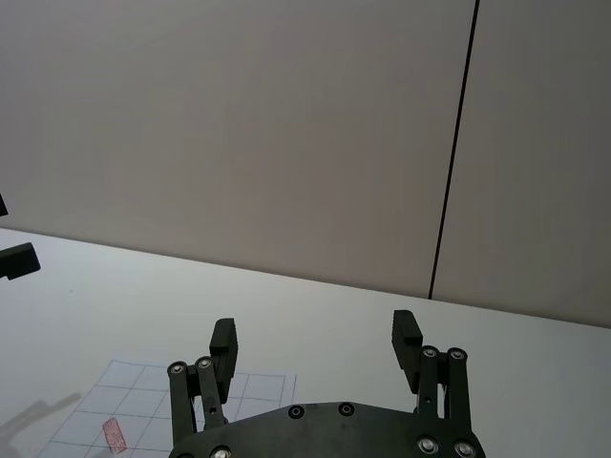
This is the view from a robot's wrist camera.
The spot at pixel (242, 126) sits fifty-three centimetres from the camera.
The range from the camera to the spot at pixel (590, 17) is thirty-seven centimetres.
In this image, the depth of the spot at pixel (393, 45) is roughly forty-three centimetres.
